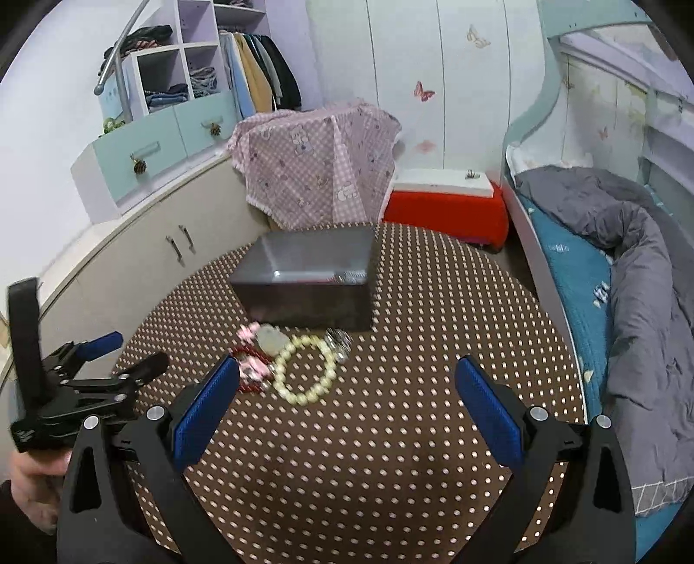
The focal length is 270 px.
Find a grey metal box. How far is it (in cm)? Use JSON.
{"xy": [295, 279], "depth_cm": 24.2}
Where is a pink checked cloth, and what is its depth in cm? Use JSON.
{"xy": [319, 167], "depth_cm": 96.4}
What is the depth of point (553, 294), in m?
0.663
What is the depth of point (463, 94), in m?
1.133
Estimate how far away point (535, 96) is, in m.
0.949
